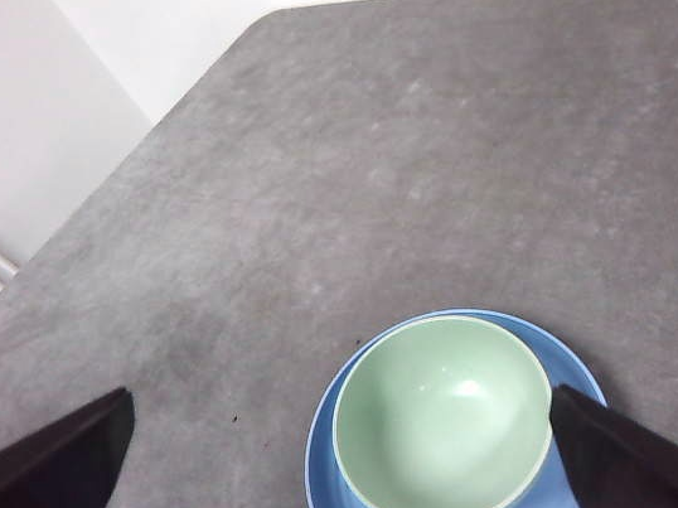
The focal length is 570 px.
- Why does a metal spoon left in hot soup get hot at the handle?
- Metal conducts heat well, so heat travels along the spoon from the soup to the handle.
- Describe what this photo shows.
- A pale green bowl sits inside a blue dish on a mottled grey surface. Two dark gripper fingers reach in from the lower left and lower right, and there are plain white surfaces beyond the grey one at the upper left.
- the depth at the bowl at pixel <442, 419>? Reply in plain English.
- Approximately 393 mm.
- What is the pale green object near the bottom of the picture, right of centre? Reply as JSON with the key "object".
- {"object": "bowl"}
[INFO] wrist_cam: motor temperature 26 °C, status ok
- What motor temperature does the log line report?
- 26 °C
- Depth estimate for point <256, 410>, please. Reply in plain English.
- I'd estimate 471 mm.
